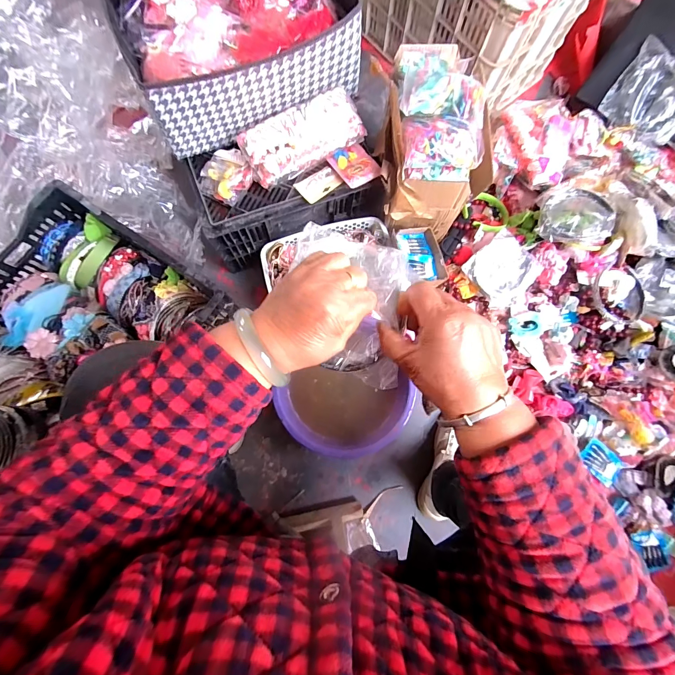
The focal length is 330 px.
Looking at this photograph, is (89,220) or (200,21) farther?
(89,220)

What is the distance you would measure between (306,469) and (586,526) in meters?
0.598

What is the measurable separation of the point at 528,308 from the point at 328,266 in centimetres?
70.7

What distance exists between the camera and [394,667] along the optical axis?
18.9 centimetres

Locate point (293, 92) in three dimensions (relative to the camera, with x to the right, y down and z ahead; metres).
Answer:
(-0.082, -0.457, 0.621)

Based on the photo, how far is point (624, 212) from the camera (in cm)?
75.0

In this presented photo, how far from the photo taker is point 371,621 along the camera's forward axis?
0.708 feet

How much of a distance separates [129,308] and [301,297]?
0.544 meters

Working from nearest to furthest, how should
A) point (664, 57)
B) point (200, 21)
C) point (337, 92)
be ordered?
point (200, 21) < point (337, 92) < point (664, 57)

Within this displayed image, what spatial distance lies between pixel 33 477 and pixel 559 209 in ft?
3.171

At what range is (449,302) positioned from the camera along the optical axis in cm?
27.6

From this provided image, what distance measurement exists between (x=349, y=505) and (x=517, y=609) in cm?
49.5

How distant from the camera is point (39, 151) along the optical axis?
2.638ft

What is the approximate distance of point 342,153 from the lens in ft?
2.243

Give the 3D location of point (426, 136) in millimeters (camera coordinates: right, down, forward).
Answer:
(157, -353, 587)

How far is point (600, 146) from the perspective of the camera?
86.8cm

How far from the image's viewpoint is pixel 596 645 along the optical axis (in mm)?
214

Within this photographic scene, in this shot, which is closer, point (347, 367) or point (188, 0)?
point (347, 367)

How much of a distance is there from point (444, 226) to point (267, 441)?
626 millimetres

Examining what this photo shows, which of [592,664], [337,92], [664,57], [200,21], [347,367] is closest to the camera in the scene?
[592,664]

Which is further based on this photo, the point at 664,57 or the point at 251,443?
the point at 664,57

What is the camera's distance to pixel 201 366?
0.247m

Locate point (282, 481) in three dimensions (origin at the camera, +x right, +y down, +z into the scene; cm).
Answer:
(-12.1, 31.8, 73.8)
